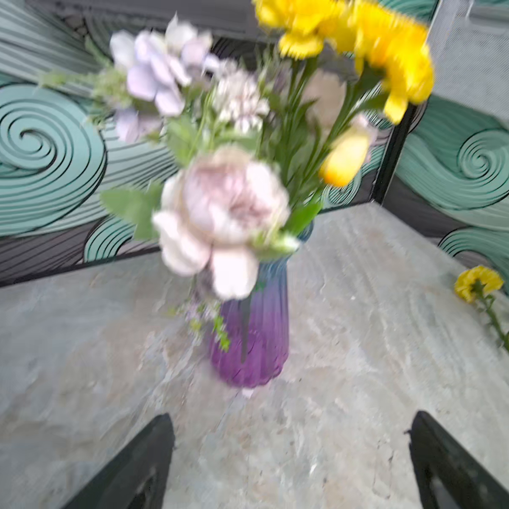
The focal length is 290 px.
The approach-axis offset between the TCP and the vase at (255,317) is 18 cm.
With the gripper as reference, the vase at (255,317) sits to the left.
